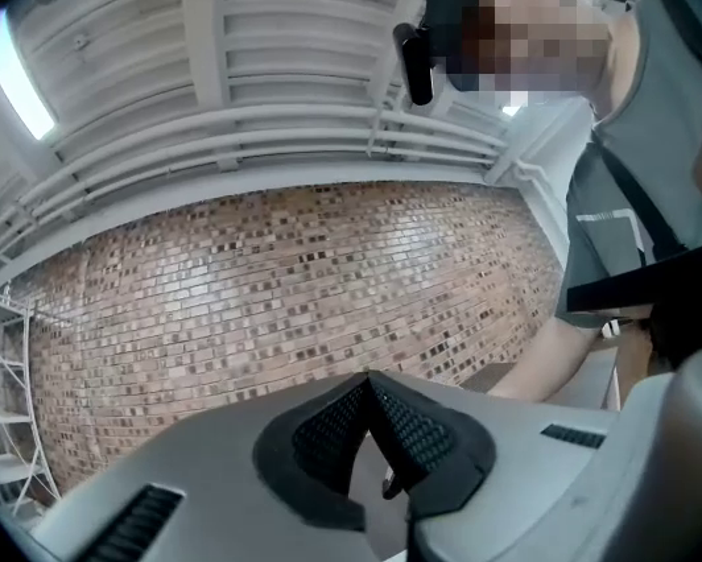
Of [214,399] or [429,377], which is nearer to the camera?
[214,399]

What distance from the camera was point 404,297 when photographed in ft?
4.069

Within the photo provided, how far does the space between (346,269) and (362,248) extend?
196 millimetres

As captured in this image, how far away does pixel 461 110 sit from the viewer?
1.500m

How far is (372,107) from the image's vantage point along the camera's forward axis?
3.724 ft

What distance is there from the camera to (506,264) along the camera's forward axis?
1.560 meters

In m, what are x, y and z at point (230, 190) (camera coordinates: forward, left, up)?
(1.307, 0.919, 0.662)

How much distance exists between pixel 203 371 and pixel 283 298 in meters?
0.581

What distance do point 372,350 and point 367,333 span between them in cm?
10.1

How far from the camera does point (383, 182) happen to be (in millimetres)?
1609

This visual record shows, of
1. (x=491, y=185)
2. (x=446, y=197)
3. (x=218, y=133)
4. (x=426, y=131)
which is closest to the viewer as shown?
(x=218, y=133)

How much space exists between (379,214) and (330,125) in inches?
31.42

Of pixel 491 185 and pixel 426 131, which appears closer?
pixel 426 131

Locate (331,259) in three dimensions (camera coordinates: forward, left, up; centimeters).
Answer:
(124.8, 12.2, 13.7)

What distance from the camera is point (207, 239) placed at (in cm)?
114.5

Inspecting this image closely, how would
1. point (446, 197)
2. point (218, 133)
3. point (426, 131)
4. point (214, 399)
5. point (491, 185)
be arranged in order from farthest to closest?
1. point (491, 185)
2. point (446, 197)
3. point (426, 131)
4. point (218, 133)
5. point (214, 399)

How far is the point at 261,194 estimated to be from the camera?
1.342 meters

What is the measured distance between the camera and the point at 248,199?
1.306 m

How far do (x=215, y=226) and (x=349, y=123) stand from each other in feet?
4.114

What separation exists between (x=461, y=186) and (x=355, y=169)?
1.208 metres

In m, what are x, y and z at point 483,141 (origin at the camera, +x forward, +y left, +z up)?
(1.629, -1.452, 1.552)

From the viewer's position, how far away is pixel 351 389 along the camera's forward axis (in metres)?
0.091
